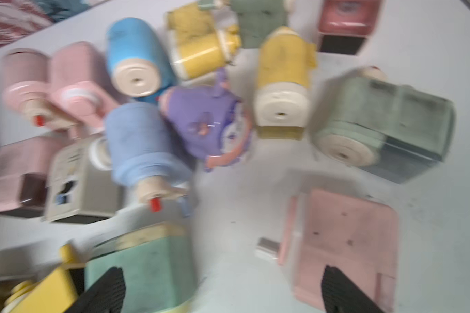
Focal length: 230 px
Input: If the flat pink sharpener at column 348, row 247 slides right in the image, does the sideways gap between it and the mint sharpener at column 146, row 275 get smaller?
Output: No.
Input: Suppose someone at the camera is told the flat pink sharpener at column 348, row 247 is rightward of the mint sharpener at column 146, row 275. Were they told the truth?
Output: Yes.
